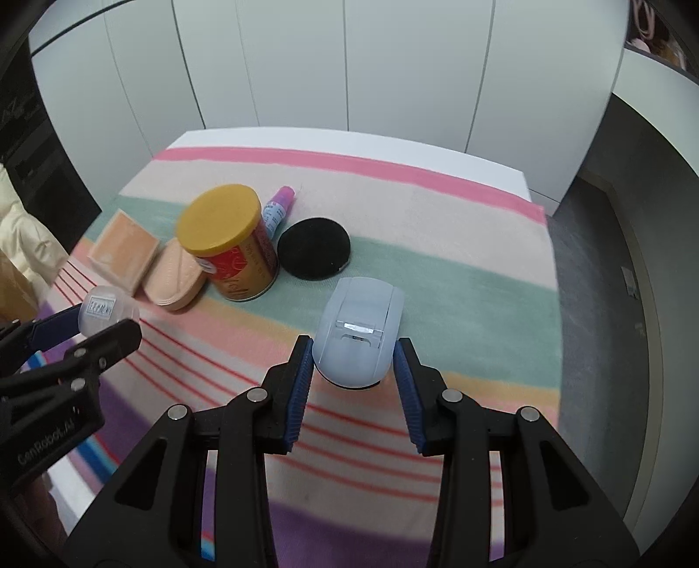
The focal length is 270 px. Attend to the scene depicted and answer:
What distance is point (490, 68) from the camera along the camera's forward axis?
0.565m

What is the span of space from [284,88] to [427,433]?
3.989 ft

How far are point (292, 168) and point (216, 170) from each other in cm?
10.2

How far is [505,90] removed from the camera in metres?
0.600

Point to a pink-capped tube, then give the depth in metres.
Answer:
(278, 210), 0.212 metres

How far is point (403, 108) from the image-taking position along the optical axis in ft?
2.703

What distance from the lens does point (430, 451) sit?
6.2 cm

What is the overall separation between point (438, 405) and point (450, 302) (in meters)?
0.117

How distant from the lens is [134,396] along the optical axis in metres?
0.138

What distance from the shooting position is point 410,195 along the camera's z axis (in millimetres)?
239

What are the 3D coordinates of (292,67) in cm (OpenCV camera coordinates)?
(-22.9, -81.9, 81.0)

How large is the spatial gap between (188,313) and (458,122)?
96.8 cm

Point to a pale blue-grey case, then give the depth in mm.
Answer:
[356, 332], 121 mm

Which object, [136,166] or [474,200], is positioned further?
[136,166]

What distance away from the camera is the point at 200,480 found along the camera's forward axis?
0.051m

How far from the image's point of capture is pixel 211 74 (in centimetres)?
91.2

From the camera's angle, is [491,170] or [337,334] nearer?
[337,334]

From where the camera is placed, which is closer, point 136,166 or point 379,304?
point 379,304

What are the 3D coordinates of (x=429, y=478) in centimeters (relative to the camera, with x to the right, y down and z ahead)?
(4.5, 11.6, 11.6)

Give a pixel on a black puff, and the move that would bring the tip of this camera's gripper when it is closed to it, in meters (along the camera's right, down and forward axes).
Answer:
(314, 249), offset (-0.027, -0.055, 0.068)
